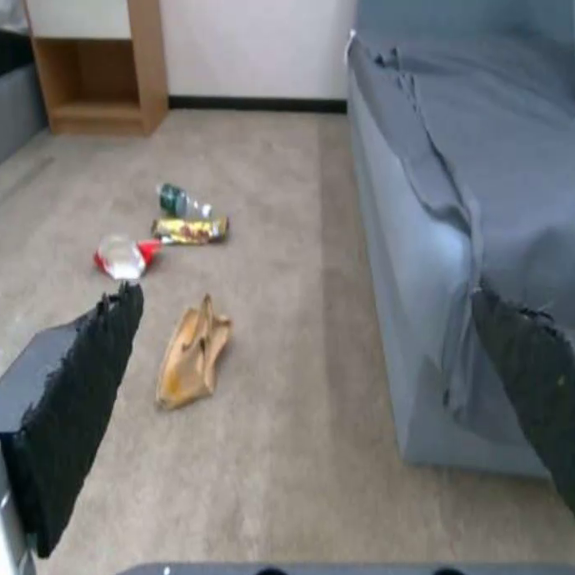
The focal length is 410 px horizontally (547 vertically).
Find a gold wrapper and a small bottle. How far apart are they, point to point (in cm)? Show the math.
Gold wrapper: at (168, 230), depth: about 108.2 cm
Small bottle: at (174, 201), depth: about 113.4 cm
Offset in the image plane: about 6.8 cm
Depth offset = 113.4 - 108.2 = 5.2 cm
Distance = sqrt(offset in the image plane^2 + depth offset^2) = sqrt(6.8^2 + 5.2^2) = 8.6 cm
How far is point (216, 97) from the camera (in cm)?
186.2
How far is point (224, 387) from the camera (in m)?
0.738
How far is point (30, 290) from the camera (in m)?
0.921
